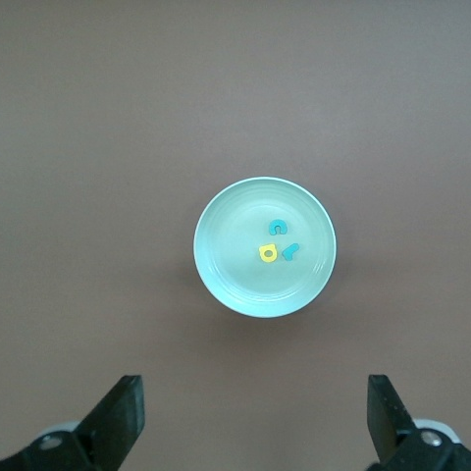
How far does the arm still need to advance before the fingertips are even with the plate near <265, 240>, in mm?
388 millimeters.
